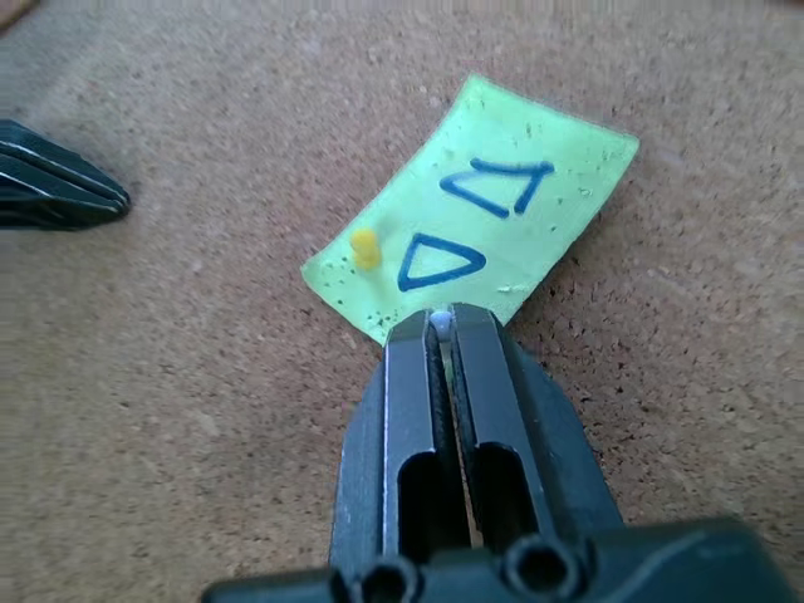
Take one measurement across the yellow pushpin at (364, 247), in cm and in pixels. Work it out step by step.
Real size ≈ 1.2 cm
Edges: (360, 228), (370, 268)
Apparent size = √((370 - 360)² + (268 - 228)²) = 41 px
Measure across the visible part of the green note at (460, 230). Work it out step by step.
Real size ≈ 8.3 cm
Edges: (368, 335), (563, 115)
Apparent size = √((563 - 368)² + (335 - 115)²) = 294 px
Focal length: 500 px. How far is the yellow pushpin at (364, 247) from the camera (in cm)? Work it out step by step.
Distance = focal length · real size / apparent size = 500 · 1.2 / 41 = 14.6 cm
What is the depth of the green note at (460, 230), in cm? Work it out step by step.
Distance = focal length · real size / apparent size = 500 · 8.3 / 294 = 14.1 cm
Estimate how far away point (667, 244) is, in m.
0.123
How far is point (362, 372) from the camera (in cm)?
12.4
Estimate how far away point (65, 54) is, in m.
0.202
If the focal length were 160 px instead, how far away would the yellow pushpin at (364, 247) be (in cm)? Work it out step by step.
Distance = focal length · real size / apparent size = 160 · 1.2 / 41 = 4.7 cm
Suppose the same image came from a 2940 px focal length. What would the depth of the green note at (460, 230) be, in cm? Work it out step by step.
Distance = focal length · real size / apparent size = 2940 · 8.3 / 294 = 83.0 cm
